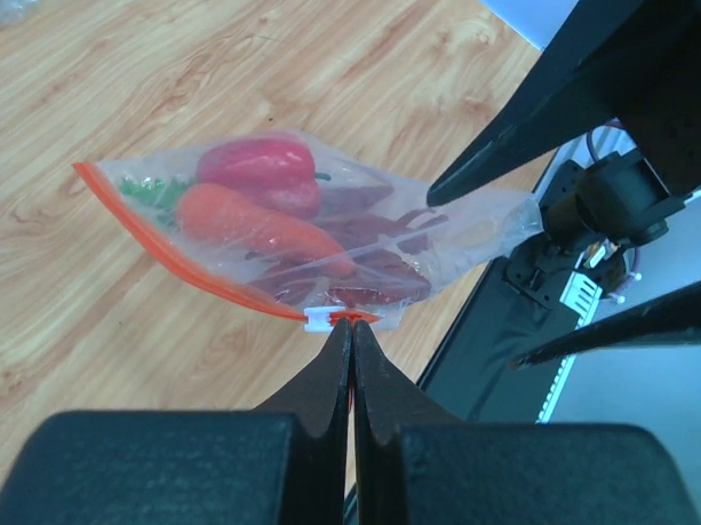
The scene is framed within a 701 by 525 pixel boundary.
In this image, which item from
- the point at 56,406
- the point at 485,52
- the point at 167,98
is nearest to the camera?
the point at 56,406

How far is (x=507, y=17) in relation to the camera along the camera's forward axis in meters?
0.629

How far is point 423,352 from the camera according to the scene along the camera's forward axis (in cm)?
44.0

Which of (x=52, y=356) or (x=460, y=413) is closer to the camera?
(x=52, y=356)

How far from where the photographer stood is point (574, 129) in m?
0.154

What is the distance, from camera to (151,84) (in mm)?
448

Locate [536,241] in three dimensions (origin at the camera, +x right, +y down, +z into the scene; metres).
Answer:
(0.213, -0.023, 0.506)

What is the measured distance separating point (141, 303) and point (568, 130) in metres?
0.355

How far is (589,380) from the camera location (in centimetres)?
47.6

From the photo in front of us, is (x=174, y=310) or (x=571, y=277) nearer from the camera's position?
(x=174, y=310)

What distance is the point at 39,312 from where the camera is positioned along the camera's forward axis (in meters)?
0.362

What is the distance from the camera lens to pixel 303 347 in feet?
1.346

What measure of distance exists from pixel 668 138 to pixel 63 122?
46.6cm

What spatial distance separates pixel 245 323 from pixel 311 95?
26.1 centimetres

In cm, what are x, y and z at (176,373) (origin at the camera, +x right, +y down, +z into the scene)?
(-14.7, 9.4, 37.5)

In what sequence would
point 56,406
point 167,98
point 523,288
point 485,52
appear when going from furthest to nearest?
1. point 485,52
2. point 523,288
3. point 167,98
4. point 56,406

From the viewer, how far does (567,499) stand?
0.094ft

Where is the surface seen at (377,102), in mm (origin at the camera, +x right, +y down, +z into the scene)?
(32, -185, 517)

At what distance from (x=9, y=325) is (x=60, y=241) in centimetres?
7.7

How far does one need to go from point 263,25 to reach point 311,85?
0.090 m

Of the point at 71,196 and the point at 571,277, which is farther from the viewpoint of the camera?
the point at 571,277

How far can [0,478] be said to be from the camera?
0.323m

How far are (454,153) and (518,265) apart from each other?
0.491 feet
